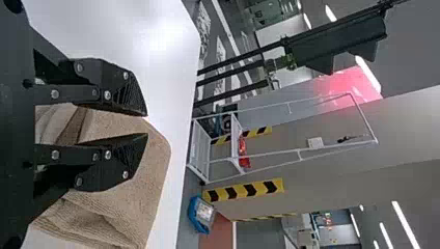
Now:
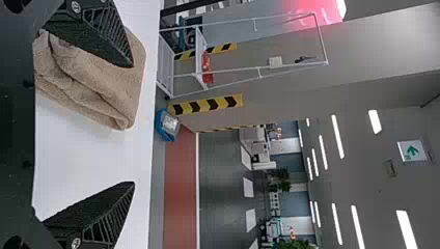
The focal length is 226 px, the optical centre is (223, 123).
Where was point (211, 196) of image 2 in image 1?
out of view
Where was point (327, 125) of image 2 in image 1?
[388, 211]
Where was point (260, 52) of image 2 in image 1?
[298, 134]
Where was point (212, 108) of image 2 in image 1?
[250, 194]
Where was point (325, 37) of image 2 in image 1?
[368, 116]
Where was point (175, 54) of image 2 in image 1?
[212, 139]
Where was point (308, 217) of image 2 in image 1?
out of view
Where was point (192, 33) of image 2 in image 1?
[228, 119]
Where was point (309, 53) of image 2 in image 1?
[352, 132]
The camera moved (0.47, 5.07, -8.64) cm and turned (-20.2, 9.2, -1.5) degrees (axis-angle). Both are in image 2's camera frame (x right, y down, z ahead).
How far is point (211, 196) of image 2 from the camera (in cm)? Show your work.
Same point in image 1: out of view, so can't triangulate
Depth by eye ≈ 353.8 cm
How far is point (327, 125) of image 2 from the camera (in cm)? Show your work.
Same point in image 1: (388, 211)
Lens distortion: small
Corrected for the turn = (388, 211) rotated by (20.2, -9.2, 1.5) degrees = (328, 126)
Disparity in x = 328 - 327 = 1 px, too small to triangulate
Depth by eye ≈ 700.4 cm
